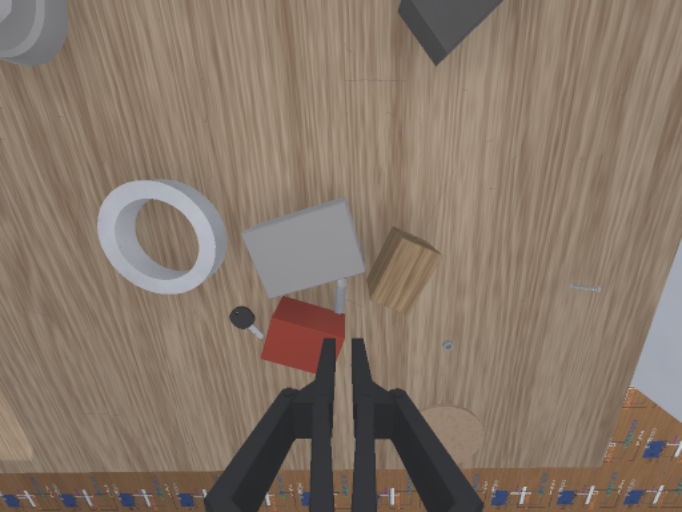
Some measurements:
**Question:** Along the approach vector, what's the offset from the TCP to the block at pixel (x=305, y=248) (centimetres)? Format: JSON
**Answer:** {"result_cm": 6.8}

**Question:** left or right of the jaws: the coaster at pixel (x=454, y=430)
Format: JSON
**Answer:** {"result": "right"}

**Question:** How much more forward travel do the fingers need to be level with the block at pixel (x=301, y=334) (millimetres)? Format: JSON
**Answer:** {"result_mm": 66}

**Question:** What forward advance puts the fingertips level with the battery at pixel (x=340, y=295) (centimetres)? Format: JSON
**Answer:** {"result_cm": 9.9}

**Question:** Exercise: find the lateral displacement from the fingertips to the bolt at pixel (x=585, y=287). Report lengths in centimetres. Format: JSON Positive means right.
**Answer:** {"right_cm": 24.1}

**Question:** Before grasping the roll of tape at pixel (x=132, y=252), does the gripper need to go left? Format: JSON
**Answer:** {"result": true}

